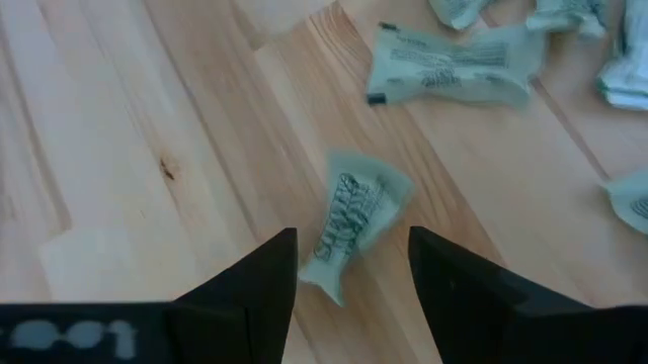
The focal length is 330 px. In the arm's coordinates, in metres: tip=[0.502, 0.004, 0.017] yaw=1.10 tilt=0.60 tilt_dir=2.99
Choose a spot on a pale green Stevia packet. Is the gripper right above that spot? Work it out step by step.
Pale green Stevia packet: pixel (561, 15)
Where the gripper would land: (360, 244)
Offset right in the picture ≈ 0.074 m
Offset up in the picture ≈ 0.078 m
Picture right, in the arm's axes = (cos(yaw), sin(yaw)) = (cos(1.10), sin(1.10)) = (0.454, 0.891)
Picture up, in the arm's axes = (-sin(yaw), cos(yaw)) = (-0.891, 0.454)
Move = offset right * picture right + offset up * picture up = 0.074 * (0.454, 0.891) + 0.078 * (-0.891, 0.454) = (-0.036, 0.101) m
New position = tip + move = (0.502, 0.004) + (-0.036, 0.101) = (0.466, 0.105) m
Distance to move = sqrt((-0.036)^2 + 0.101^2) = 0.107 m
Lined up (within 0.02 m)? 0.107 >= 0.02, so no
